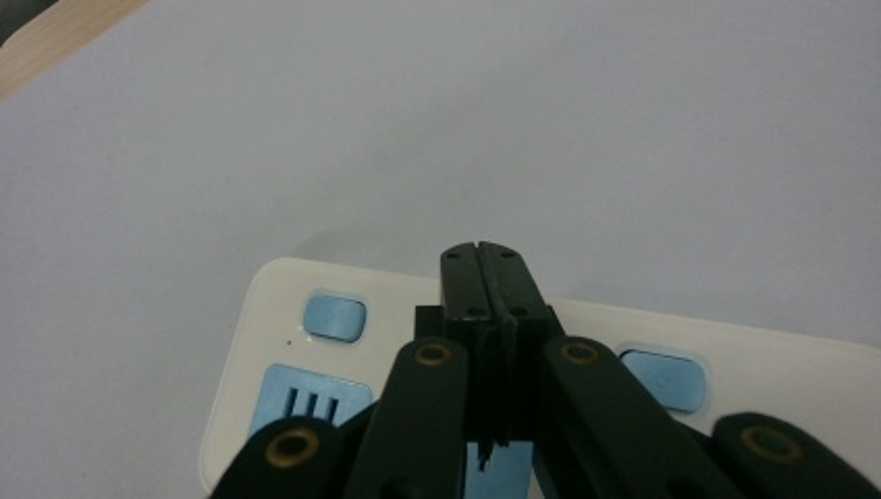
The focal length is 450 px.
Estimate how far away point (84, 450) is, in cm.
17.1
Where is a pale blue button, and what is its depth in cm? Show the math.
Position in the image: (335, 317)
Edge pixels: (330, 338), (338, 297)
Apparent span = √((338 − 330)² + (338 − 297)²) = 42 px
True span ≈ 1.2 cm
Depth = focal length × true span ÷ apparent span = 450 × 1.2 ÷ 42 = 12.9 cm
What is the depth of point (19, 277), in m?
0.207
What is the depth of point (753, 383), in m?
0.099
